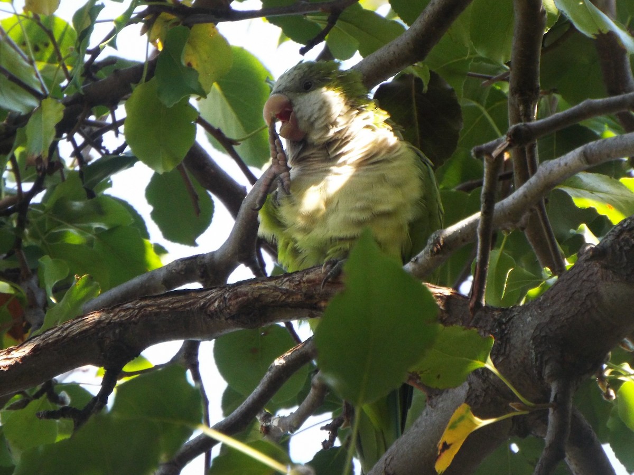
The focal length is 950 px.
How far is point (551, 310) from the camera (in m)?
0.552
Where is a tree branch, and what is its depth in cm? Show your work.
Pixel: (162, 323)
Edges: (0, 364), (337, 283)
Size in the image = √((337 - 0)² + (364 - 283)²) = 347 px
True size ≈ 22.8 cm
Distance = focal length · true size / size in the image = 950 · 22.8 / 347 = 62.4 cm
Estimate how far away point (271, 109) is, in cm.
87.4
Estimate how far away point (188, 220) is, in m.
0.916
